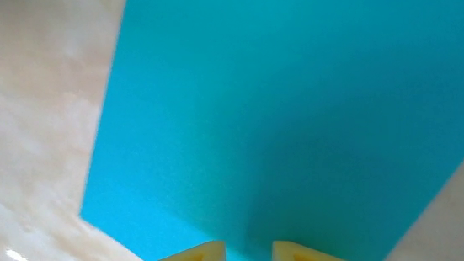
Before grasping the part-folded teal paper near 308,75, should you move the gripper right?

yep

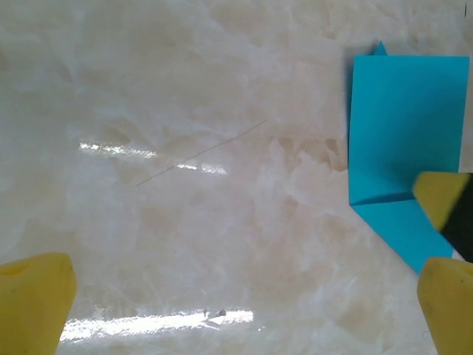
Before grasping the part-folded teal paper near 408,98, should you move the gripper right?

yep

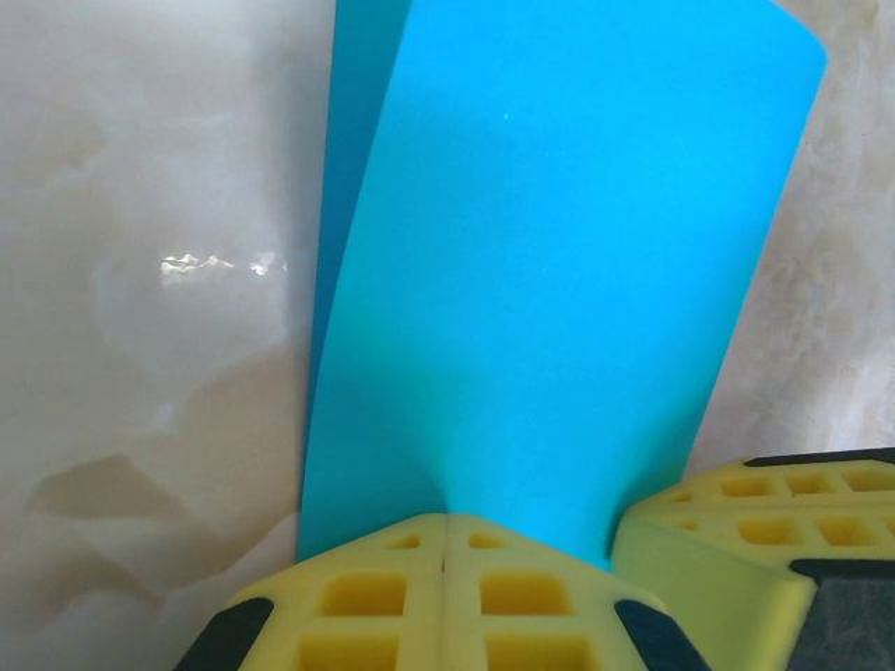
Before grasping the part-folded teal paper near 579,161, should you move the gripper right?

yep

